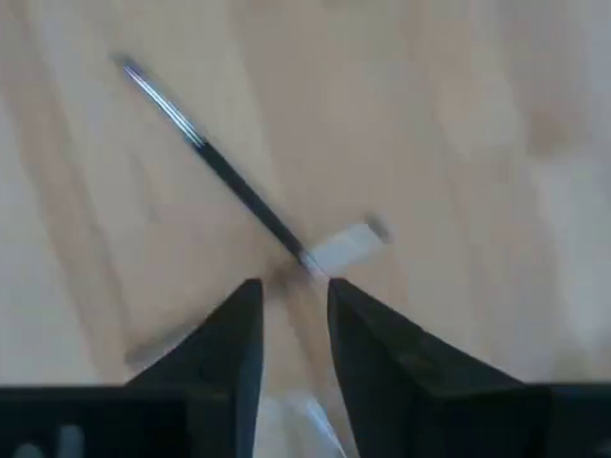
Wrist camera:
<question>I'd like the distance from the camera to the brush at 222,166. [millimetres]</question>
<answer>roughly 212 millimetres</answer>
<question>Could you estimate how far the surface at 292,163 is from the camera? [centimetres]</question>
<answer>roughly 22.0 centimetres</answer>
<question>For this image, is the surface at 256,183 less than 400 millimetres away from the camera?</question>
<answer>yes</answer>
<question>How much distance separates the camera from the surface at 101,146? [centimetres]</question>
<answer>roughly 19.9 centimetres</answer>
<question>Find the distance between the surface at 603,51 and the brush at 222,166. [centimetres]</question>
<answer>roughly 22.7 centimetres</answer>
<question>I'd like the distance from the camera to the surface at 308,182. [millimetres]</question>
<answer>roughly 222 millimetres</answer>
